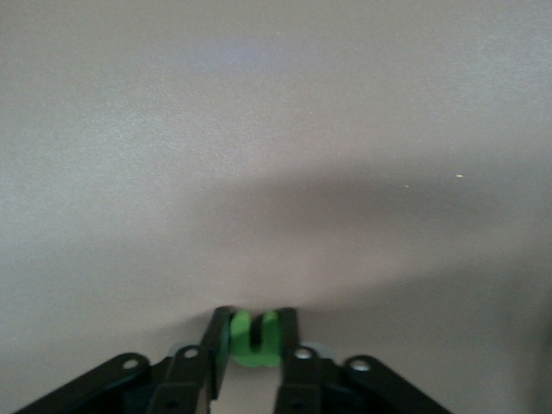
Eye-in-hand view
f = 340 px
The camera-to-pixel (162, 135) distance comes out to 150 millimetres.
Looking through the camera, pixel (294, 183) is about 151 millimetres away.
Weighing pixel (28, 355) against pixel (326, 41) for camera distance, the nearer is pixel (326, 41).
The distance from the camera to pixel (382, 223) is 151 millimetres.
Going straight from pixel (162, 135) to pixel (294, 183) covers 63 millimetres.
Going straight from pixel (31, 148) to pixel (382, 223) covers 165 millimetres.
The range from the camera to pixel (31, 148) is 153 millimetres.
